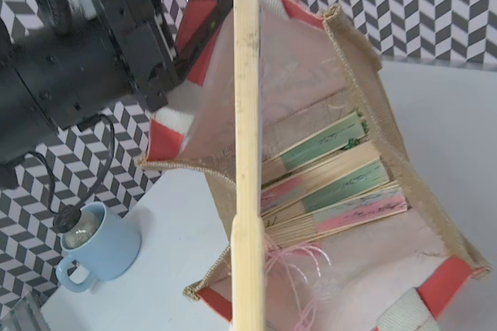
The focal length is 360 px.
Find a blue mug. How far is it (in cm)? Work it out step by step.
Location: (100, 245)
Edge pixels: (75, 291), (118, 215)
Size in the image = sqrt((118 - 75)**2 + (291 - 215)**2) = 87 px
Physical size ~ 13.9 cm
Depth = focal length * physical size / size in the image = 360 * 13.9 / 87 = 57.5 cm
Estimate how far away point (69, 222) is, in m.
0.569
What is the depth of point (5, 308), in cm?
70.1
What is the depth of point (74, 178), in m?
0.679
